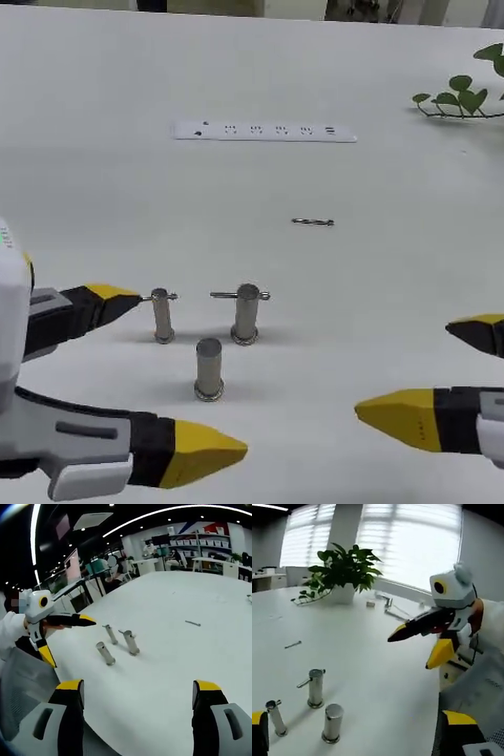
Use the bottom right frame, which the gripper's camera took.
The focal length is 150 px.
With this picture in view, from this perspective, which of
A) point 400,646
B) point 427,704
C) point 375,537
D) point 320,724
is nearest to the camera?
point 320,724

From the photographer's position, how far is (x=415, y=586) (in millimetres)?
2351

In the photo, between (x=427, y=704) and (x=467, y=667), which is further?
(x=467, y=667)

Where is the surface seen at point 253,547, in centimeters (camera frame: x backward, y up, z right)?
(-325.3, 306.9, -397.6)

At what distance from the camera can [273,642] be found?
324 millimetres

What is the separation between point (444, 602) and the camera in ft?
0.850

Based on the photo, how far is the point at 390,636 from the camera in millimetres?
308

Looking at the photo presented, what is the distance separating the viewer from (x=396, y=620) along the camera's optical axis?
79.9 centimetres

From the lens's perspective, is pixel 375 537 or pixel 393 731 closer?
pixel 393 731

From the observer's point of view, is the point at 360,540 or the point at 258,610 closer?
the point at 258,610

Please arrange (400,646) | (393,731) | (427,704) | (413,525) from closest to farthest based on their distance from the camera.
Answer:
(393,731) < (427,704) < (400,646) < (413,525)

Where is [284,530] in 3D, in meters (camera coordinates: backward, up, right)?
(-3.002, 2.956, -2.418)

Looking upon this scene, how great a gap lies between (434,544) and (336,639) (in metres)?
2.414

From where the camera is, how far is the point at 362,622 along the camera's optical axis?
2.080 ft

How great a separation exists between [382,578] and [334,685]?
2447 mm

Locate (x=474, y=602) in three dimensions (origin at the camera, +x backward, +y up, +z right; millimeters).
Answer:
(-239, 57, 184)

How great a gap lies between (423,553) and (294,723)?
8.482 feet

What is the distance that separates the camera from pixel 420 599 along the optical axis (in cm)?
234.5

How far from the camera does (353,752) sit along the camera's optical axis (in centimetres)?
14.8

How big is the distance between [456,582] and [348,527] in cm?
294.0

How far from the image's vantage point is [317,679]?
179 millimetres

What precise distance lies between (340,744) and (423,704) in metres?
0.182

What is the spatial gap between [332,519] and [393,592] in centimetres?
201.8
